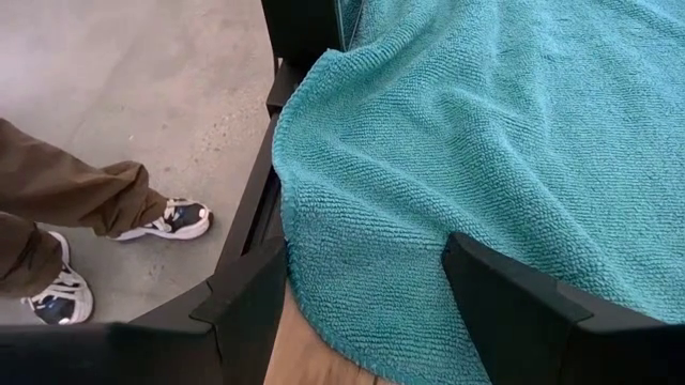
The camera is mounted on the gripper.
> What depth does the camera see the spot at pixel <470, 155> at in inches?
Somewhere near 5.0 inches.
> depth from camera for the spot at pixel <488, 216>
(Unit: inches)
Roughly 4.6 inches from the viewpoint.
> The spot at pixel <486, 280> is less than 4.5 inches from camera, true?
Yes
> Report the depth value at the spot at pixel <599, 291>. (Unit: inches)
4.0 inches or so.
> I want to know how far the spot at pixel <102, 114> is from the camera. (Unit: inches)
Around 43.0 inches.
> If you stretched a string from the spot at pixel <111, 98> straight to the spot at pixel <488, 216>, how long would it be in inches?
Close to 52.0 inches.
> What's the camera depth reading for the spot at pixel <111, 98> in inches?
Around 44.0 inches.
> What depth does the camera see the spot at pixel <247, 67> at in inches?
Around 45.9 inches.
